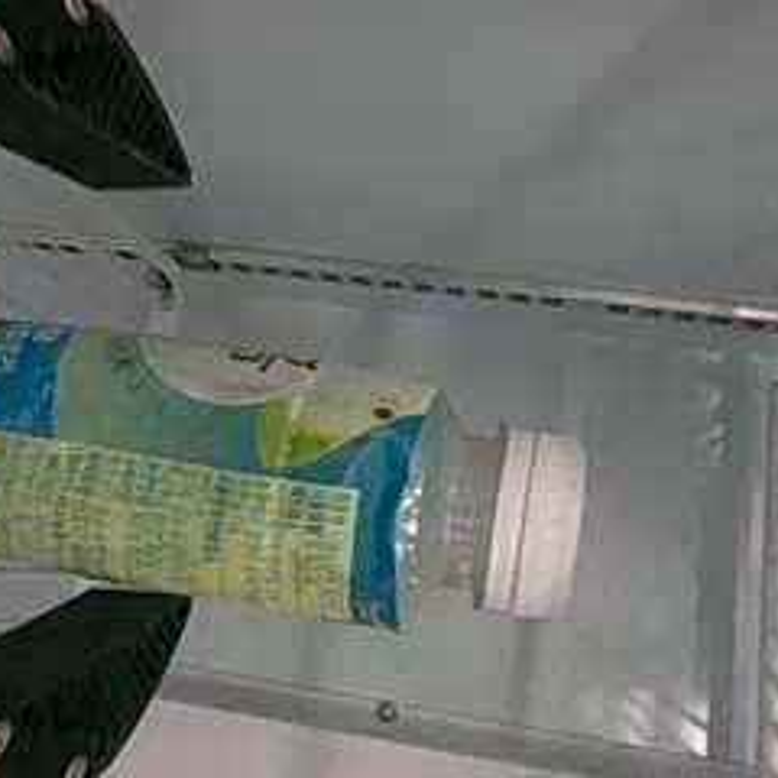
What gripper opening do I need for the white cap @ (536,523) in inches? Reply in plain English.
Around 0.7 in, I'd say.
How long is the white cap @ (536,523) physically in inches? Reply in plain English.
My estimate is 1.5 in.
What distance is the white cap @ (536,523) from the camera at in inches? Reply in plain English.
Roughly 5.6 in.
